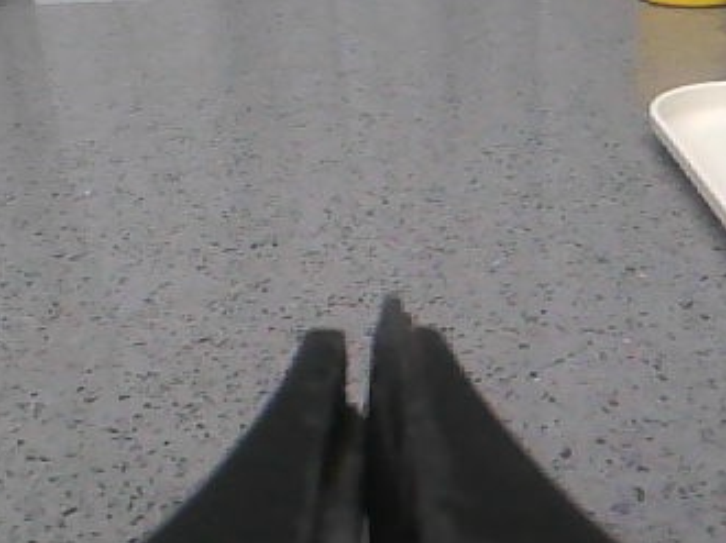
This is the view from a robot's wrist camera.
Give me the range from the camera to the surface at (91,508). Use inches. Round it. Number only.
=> 10
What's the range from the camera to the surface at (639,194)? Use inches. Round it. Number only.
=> 15
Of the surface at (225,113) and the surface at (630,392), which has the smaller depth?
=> surface at (630,392)
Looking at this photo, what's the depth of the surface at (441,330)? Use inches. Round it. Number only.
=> 12
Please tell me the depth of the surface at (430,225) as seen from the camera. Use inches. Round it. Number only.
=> 14
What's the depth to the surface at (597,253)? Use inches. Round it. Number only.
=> 13
